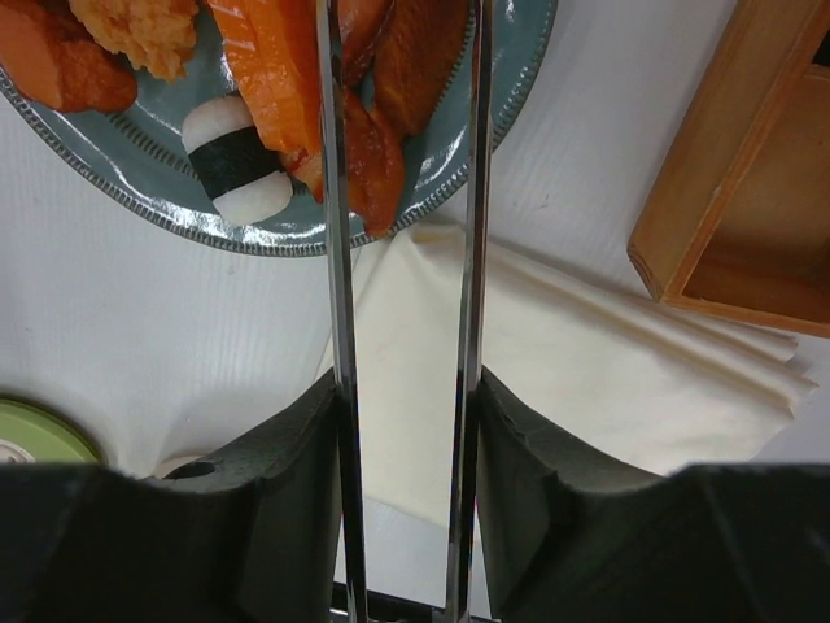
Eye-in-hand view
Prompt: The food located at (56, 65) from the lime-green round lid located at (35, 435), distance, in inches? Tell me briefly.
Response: Approximately 10 inches.

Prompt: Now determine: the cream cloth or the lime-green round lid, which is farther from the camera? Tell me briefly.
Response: the lime-green round lid

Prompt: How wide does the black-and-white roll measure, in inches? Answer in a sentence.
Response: My estimate is 1 inch.

